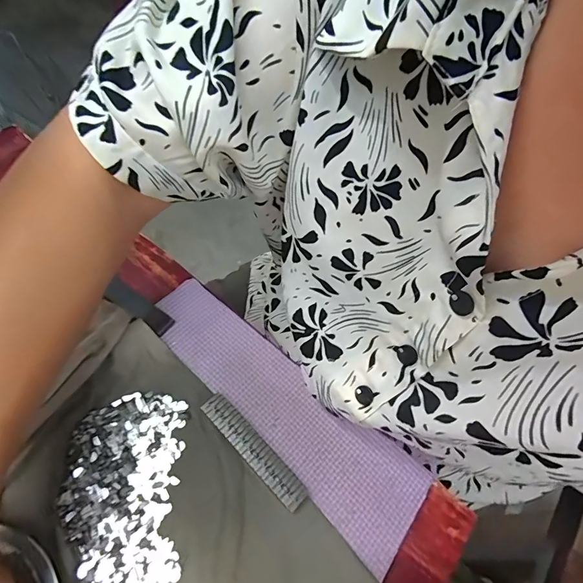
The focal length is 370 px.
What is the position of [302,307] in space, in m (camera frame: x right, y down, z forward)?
(0.008, 0.012, 0.257)

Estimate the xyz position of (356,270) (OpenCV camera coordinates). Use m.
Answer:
(0.038, -0.012, 0.212)

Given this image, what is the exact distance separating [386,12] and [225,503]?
294 mm

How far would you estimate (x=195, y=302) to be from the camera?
33.4 centimetres

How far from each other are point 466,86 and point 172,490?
0.286m

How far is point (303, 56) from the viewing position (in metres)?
0.168

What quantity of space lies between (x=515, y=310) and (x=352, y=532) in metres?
0.200

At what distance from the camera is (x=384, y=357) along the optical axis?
0.742ft

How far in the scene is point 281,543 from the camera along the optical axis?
0.253 m

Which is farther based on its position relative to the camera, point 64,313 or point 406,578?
point 406,578

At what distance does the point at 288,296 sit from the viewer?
0.262 metres

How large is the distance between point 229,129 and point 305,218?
64 mm

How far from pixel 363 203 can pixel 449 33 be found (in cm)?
8.5

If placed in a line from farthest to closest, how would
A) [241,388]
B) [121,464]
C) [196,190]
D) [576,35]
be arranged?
[241,388]
[121,464]
[196,190]
[576,35]

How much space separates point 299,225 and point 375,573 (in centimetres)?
24.1

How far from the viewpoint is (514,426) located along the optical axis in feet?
0.559

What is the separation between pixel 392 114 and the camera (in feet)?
0.548

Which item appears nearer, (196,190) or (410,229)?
(410,229)

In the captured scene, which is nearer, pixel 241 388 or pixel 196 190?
pixel 196 190

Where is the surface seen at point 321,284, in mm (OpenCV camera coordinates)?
(20, -5, 239)

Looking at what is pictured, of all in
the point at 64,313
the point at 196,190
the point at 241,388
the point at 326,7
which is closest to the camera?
the point at 326,7

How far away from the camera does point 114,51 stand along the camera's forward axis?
7.25 inches

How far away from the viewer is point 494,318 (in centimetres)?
16.7
